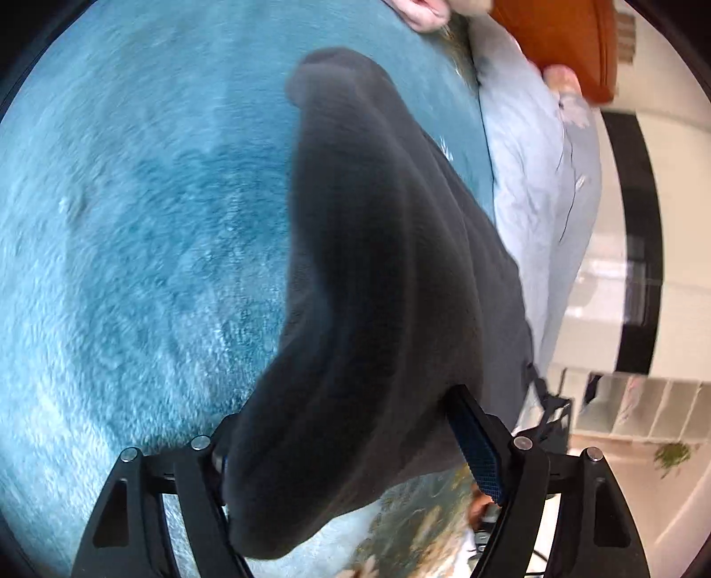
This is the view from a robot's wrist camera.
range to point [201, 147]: 110 mm.
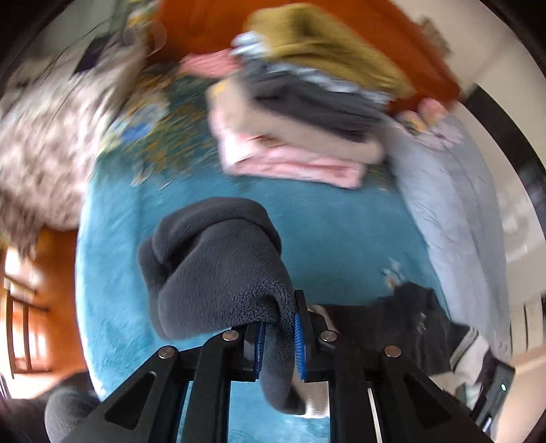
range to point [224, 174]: 319 mm.
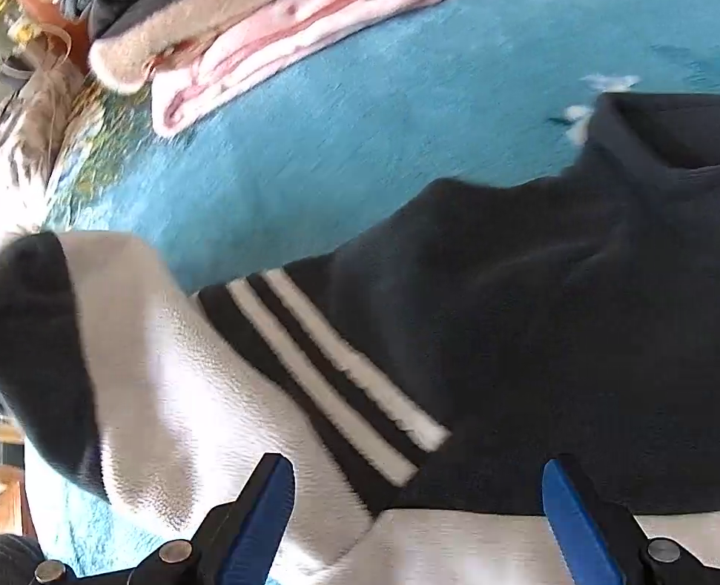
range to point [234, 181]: 309 mm.
